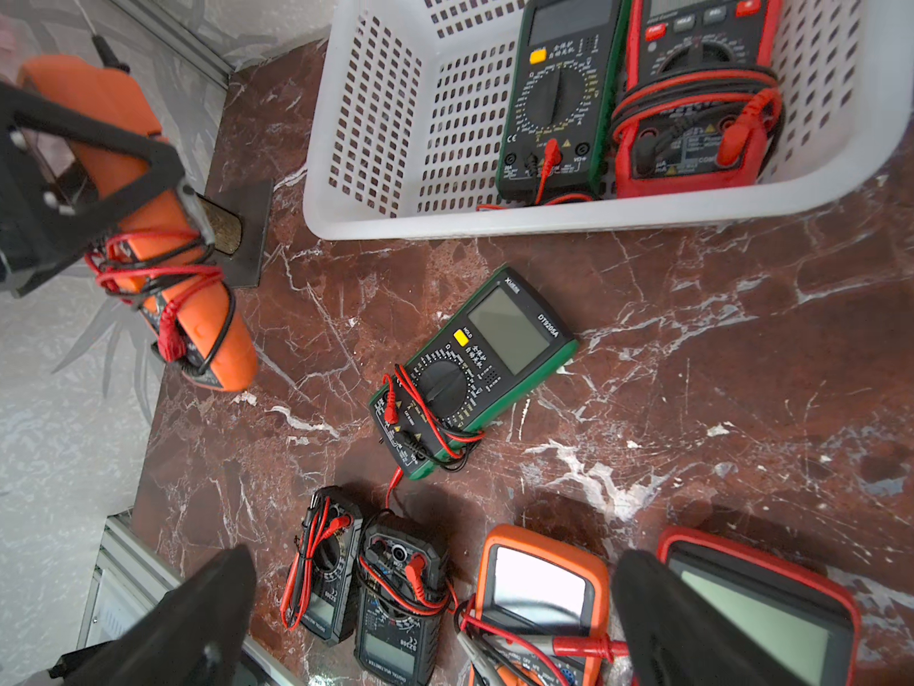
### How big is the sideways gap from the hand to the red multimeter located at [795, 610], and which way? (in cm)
right 18.8

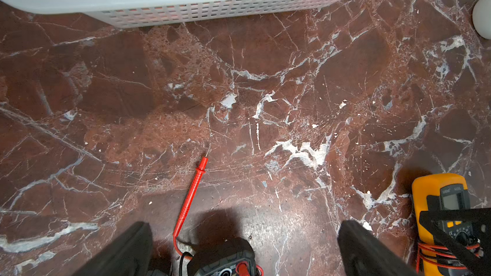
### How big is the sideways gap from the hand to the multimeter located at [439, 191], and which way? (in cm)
right 24.7

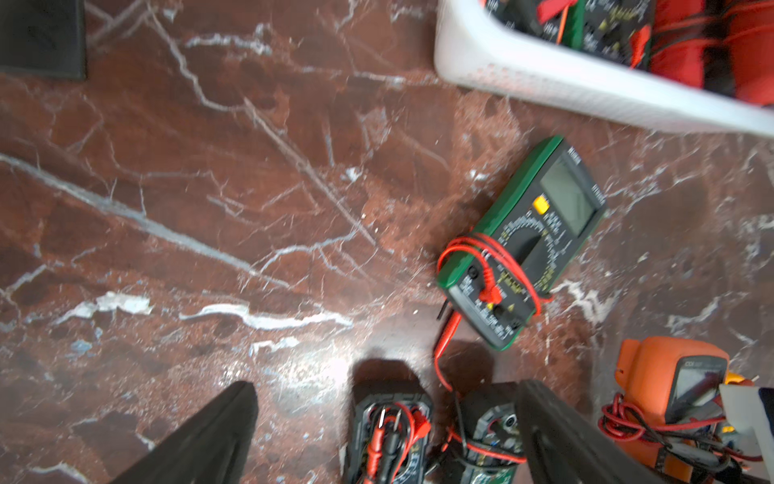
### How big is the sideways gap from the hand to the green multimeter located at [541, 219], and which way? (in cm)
right 13.1

